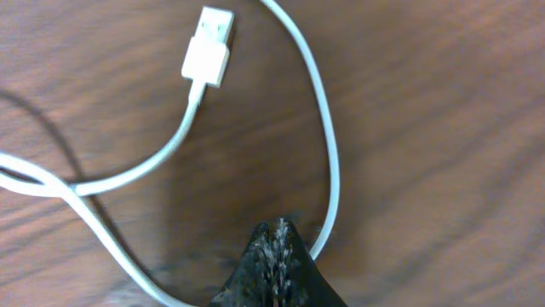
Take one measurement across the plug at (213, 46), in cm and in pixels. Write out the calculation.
Physical size: about 1.4 cm
Endpoints: (191, 39), (229, 52)
Size in the image = sqrt((229 - 191)^2 + (52 - 39)^2) = 40 px
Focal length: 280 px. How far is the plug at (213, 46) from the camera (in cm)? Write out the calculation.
Depth = focal length * physical size / size in the image = 280 * 1.4 / 40 = 9.8 cm
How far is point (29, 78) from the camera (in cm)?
9.8
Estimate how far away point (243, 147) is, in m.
0.099
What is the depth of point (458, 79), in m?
0.102
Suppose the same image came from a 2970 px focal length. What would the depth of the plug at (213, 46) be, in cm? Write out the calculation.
Depth = focal length * physical size / size in the image = 2970 * 1.4 / 40 = 104.0 cm
